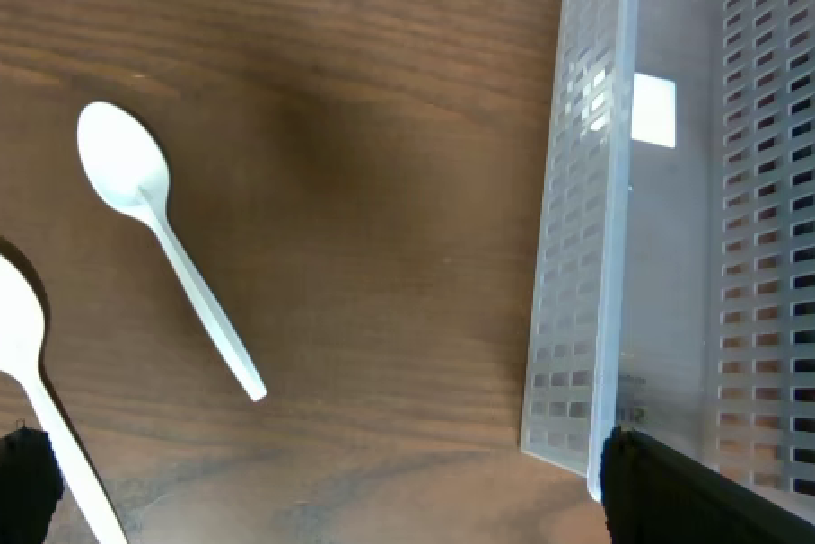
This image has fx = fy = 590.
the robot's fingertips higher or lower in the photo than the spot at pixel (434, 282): lower
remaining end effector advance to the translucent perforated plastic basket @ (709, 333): 203 mm
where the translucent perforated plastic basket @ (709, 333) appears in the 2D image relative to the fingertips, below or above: above
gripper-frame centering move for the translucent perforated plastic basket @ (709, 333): 218 mm to the right, 110 mm down
